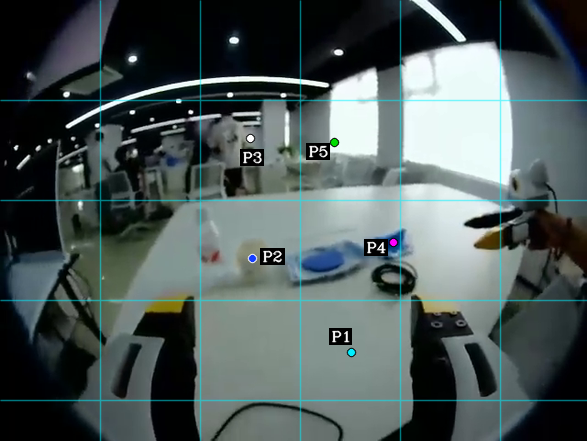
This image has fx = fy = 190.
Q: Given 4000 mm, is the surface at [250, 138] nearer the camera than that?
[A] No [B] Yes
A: A
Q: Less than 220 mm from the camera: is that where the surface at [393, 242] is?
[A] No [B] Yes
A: A
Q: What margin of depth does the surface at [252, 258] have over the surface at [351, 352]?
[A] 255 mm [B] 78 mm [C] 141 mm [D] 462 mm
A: C
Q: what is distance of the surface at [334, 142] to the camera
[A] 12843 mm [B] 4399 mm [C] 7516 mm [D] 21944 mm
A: B
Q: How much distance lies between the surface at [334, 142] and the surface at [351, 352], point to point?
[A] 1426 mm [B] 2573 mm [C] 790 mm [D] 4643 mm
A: D
